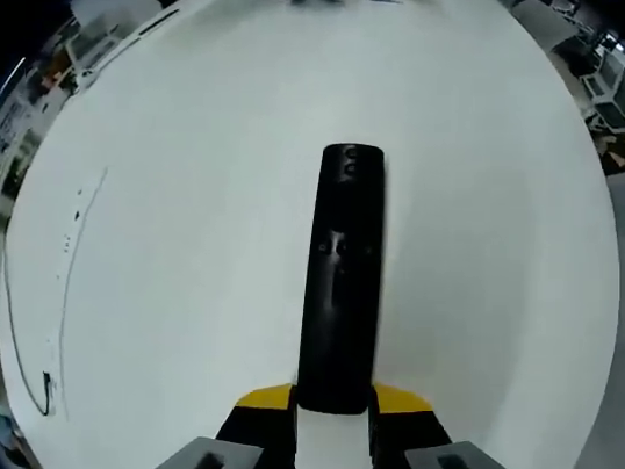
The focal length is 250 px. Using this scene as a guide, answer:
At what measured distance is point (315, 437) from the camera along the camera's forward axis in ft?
0.360

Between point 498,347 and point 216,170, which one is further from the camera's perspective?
point 216,170

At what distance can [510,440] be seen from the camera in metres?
0.087

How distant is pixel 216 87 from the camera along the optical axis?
19.8 centimetres

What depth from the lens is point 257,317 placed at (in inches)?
5.28

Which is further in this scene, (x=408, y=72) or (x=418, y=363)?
(x=408, y=72)

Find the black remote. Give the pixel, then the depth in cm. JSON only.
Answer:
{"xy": [342, 279], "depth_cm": 11.5}

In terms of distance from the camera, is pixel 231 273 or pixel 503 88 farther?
pixel 503 88

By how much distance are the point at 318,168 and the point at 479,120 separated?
6.13 inches

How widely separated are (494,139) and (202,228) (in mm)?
242

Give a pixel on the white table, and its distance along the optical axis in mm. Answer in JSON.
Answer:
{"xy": [160, 255], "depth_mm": 151}

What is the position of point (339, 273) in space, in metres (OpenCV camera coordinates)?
(0.013, 0.019, 0.116)

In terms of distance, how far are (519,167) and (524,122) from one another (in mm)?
78

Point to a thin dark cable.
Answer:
[18,353]

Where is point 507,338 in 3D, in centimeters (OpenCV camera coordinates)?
(12.9, 6.6, 11.4)

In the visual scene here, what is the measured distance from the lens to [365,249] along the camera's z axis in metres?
0.120

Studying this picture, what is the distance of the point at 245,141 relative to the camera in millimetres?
171

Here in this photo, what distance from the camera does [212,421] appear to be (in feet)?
0.380

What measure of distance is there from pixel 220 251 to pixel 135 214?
95mm

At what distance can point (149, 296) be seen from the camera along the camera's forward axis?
14.4cm
